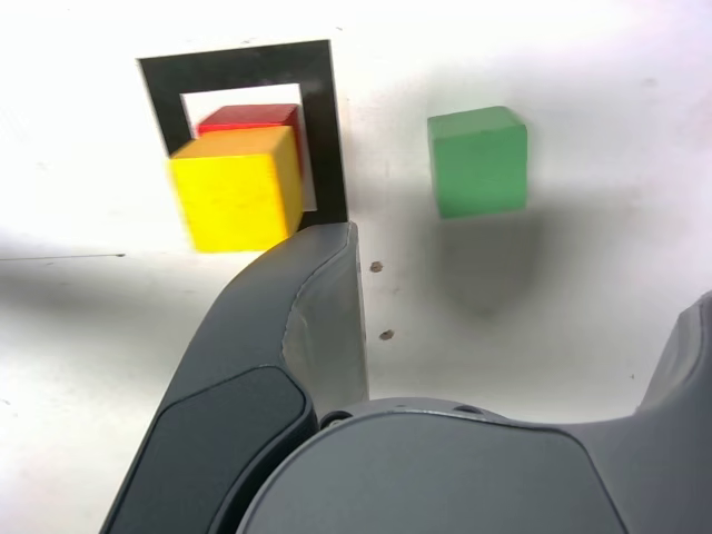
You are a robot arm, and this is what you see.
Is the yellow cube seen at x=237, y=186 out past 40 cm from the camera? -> no
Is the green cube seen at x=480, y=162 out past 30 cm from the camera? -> no
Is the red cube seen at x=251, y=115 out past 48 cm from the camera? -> no
